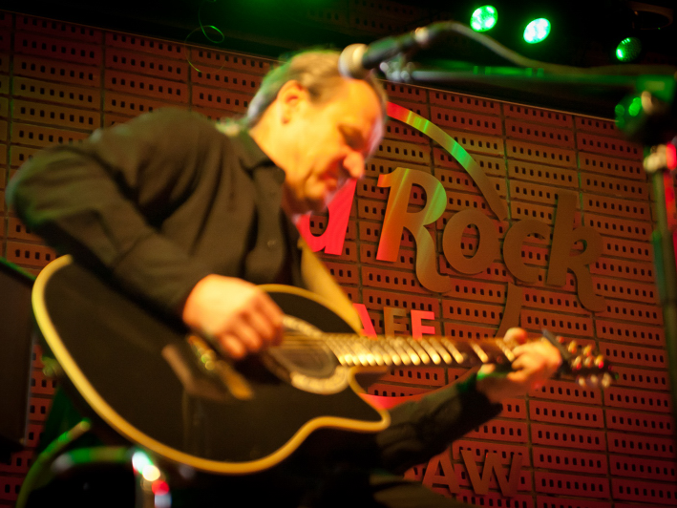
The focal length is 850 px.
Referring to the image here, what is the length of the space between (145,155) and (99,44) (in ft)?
7.82

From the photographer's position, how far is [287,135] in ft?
8.02

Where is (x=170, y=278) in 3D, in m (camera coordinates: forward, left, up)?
(1.80, 0.35, -0.05)

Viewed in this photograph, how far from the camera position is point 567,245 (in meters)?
4.78

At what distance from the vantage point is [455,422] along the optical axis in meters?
2.37

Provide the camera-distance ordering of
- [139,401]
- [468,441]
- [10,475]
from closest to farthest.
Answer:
1. [139,401]
2. [10,475]
3. [468,441]

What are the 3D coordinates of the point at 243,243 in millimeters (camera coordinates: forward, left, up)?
(2103, 235, 25)

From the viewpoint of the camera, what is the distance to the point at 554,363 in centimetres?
242

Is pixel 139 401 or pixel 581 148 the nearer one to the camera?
pixel 139 401

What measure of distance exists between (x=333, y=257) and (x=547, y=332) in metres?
1.93

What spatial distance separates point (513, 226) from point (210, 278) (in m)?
3.15

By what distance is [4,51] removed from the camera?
13.0ft

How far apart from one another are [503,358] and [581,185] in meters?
2.87

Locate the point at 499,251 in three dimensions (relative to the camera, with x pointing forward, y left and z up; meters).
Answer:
(4.67, -0.88, 0.01)

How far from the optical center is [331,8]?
4.65 meters

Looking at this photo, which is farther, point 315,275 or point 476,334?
point 476,334

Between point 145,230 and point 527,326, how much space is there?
310 centimetres

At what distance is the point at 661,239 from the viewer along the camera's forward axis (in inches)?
65.6

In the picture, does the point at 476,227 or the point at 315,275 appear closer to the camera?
the point at 315,275

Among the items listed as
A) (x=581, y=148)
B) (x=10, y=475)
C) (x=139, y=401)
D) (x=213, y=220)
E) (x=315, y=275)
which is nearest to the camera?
(x=139, y=401)

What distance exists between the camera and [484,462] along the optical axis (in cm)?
424

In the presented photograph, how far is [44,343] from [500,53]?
1.12 m

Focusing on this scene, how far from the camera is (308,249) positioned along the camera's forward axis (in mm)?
2566
